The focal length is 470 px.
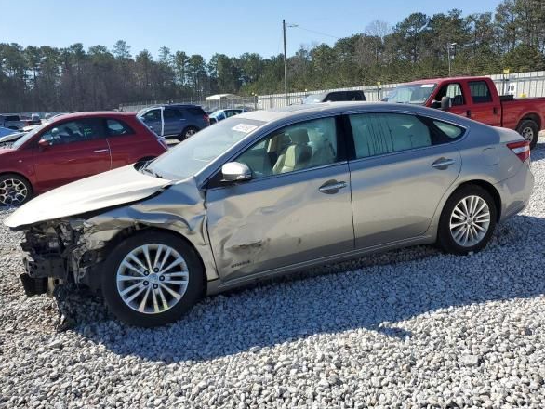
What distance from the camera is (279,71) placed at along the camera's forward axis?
77627 mm

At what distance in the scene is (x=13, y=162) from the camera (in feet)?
28.6

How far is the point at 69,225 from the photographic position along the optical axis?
351 centimetres

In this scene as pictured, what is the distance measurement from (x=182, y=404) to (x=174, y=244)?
4.08 ft

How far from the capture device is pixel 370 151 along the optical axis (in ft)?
13.8

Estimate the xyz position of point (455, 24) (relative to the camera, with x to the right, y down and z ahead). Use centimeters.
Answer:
(2148, -2116, 5446)

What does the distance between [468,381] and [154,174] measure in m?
2.92

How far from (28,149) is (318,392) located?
26.4ft

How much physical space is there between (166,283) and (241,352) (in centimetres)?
82

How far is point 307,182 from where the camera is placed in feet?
12.7

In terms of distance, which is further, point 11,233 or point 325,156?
point 11,233

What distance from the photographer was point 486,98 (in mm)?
10682

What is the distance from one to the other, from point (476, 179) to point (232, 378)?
3.09 meters

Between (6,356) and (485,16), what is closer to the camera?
(6,356)

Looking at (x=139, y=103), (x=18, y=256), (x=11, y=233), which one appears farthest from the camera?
(x=139, y=103)

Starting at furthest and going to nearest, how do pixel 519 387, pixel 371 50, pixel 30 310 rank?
1. pixel 371 50
2. pixel 30 310
3. pixel 519 387

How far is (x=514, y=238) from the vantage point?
507 centimetres

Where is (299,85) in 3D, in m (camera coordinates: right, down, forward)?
(3.20, -14.41, 56.07)

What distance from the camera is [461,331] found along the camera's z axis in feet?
10.5

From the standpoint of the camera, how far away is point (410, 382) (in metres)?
2.71

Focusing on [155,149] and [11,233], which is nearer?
[11,233]

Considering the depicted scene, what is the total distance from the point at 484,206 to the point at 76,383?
388 cm

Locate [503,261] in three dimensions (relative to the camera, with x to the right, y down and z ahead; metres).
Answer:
(2.19, 0.54, 4.41)
